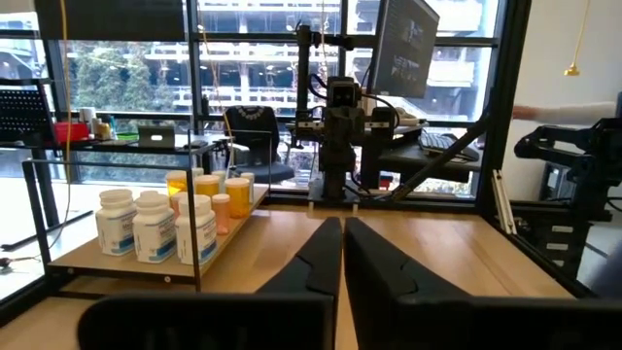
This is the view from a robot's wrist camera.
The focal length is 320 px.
Which sits in front relative to the camera, the point at [539, 56] or the point at [427, 172]?
The point at [427, 172].
Which sits in front relative to the camera, the point at [32, 24] or the point at [417, 225]?
The point at [417, 225].
Which sits in front relative to the camera, the point at [581, 20] or the point at [205, 281]?
The point at [205, 281].
The point at [539, 56] from the point at [32, 24], distance, in cm? Round it.
494cm.
24cm — is the point at [224, 267] closer than that to the camera?
No.
